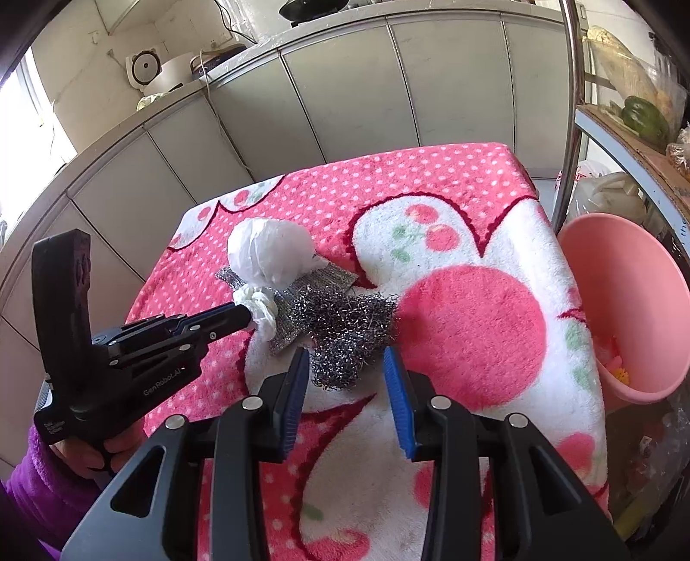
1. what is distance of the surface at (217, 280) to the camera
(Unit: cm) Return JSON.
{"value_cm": 27.5}
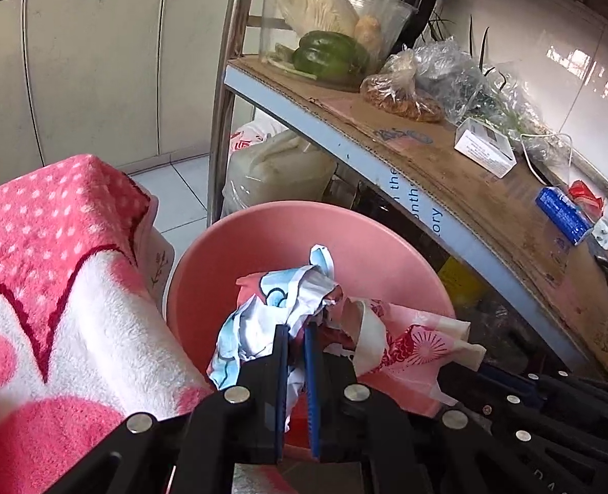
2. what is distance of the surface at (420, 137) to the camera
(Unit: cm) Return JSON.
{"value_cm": 32.5}
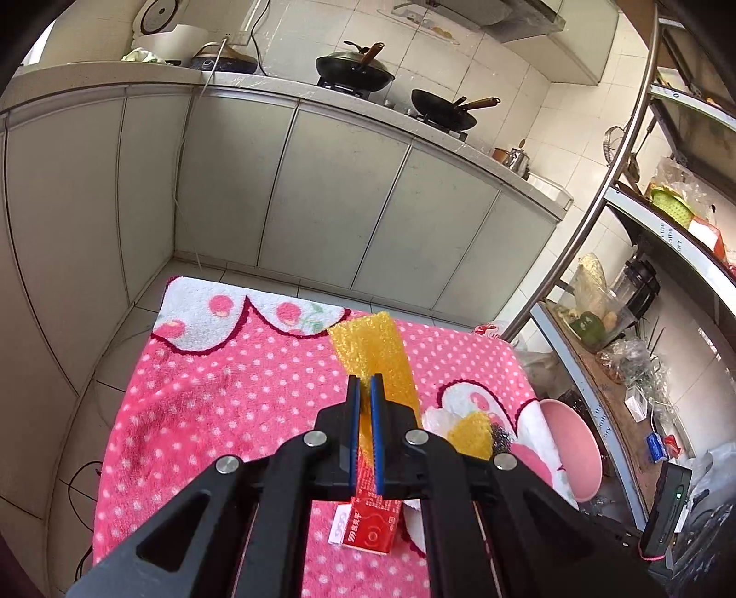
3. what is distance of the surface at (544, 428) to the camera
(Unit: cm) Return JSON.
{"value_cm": 32.2}
